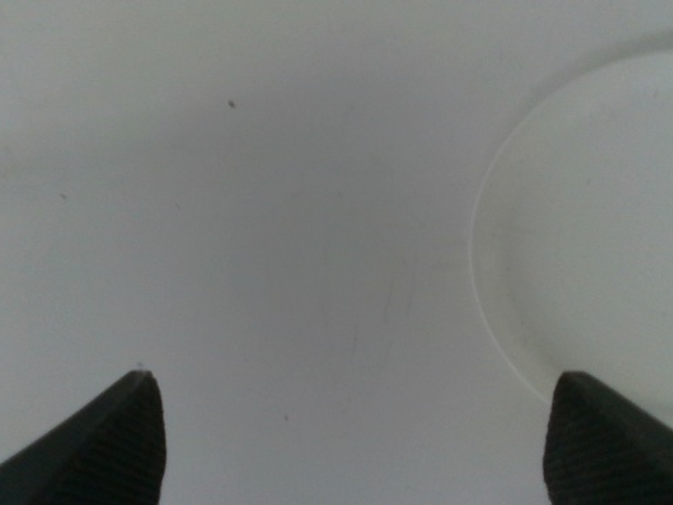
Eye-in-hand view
1. How far away does the spot at (25, 25) sit from the point where this was shot?
399 mm
2. I need the actual distance from the spot at (460, 278) to the spot at (25, 25), not the on-screen one.
312 mm
3. the depth at the spot at (554, 355)?
314 mm
4. What's the 3D distance the spot at (435, 194) to the spot at (369, 34)?
99 mm
5. What's the range from the camera to the spot at (435, 194)?
337 mm
6. What's the depth of the spot at (369, 34) in this frame?
355 mm
7. depth from camera for the spot at (159, 296)
369 mm
